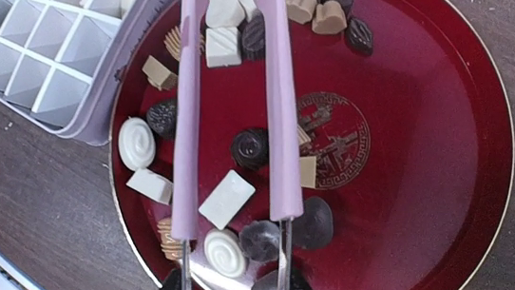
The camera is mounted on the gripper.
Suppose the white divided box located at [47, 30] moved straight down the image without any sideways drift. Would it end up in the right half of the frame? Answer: No.
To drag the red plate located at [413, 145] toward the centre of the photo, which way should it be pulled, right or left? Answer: Left.
